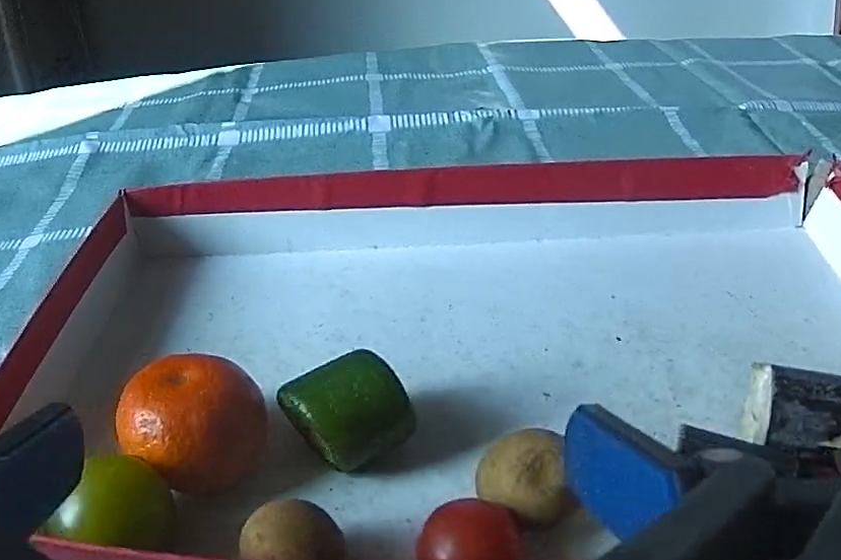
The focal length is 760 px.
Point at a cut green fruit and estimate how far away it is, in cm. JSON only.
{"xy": [348, 407], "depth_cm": 20.3}
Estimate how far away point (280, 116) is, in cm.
48.8
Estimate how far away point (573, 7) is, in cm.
102.5
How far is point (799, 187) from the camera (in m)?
0.293
